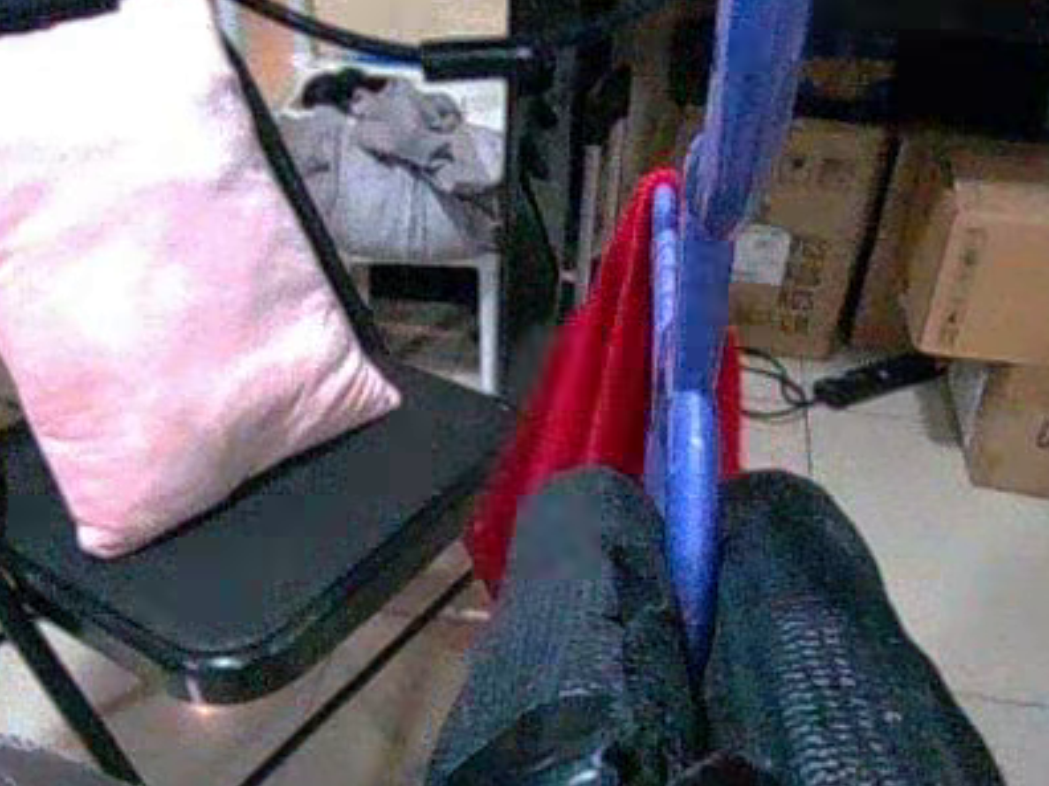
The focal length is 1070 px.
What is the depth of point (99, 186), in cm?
75.7
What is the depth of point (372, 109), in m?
1.416
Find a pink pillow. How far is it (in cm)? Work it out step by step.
Position in the image: (157, 305)
Edges: (20, 36), (250, 474)
Span in pixels = sqrt((250 - 20)^2 + (474 - 36)^2) = 495 px
True span ≈ 35.1 cm
Distance from the camera = focal length * true span / span in pixels = 1070 * 35.1 / 495 = 75.9 cm
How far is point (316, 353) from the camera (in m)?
0.856
